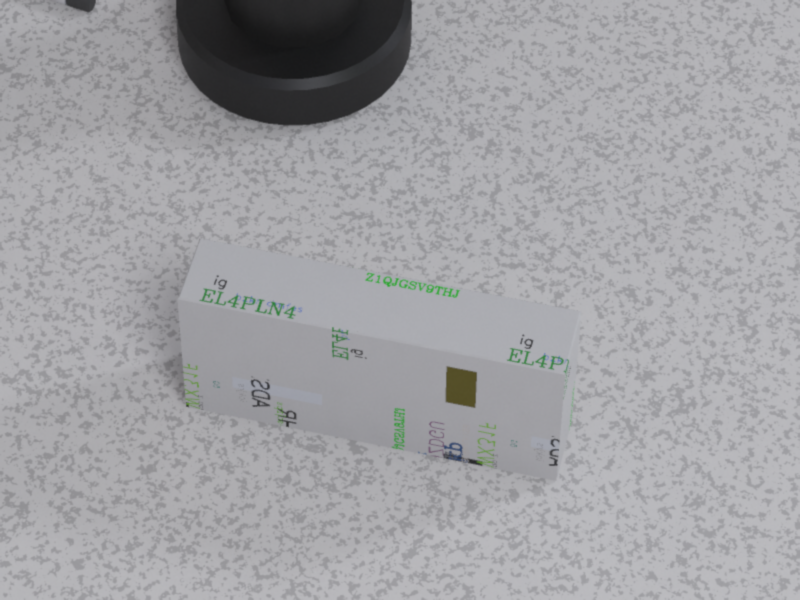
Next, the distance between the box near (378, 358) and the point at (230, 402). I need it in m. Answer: About 0.09 m, straight-line.
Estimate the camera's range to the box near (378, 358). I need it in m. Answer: The box near (378, 358) sits about 1.40 m away.
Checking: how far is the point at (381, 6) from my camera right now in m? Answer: Around 1.58 m.
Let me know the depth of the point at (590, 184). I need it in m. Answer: That's 1.55 m.
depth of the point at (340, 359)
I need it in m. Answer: 1.40 m from the camera.
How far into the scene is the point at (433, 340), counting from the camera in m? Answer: Roughly 1.38 m.
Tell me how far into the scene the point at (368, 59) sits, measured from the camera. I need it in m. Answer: Somewhere near 1.56 m.
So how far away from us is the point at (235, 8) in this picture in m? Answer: Its depth is about 1.56 m.
